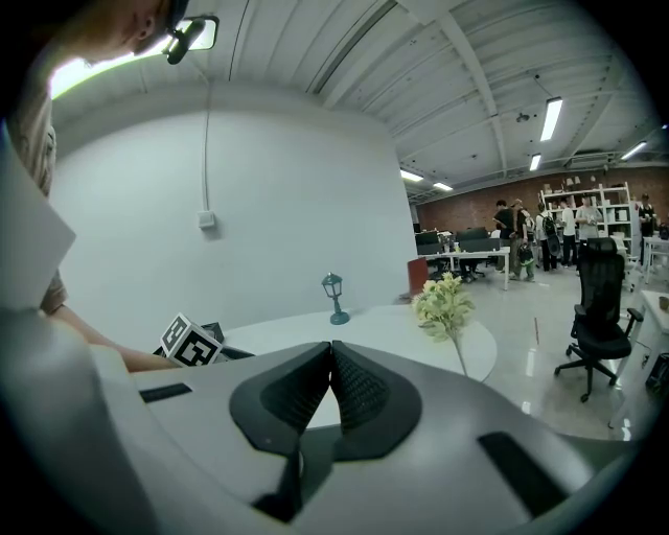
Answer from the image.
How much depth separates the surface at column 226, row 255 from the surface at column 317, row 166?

Approximately 0.32 m.

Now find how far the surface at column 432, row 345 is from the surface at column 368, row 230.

Approximately 1.19 m.

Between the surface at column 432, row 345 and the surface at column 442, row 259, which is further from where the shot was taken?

The surface at column 442, row 259.

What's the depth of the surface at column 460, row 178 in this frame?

Approximately 3.72 m.

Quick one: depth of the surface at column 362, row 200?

Approximately 1.38 m.

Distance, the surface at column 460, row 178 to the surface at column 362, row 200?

Approximately 4.72 m.

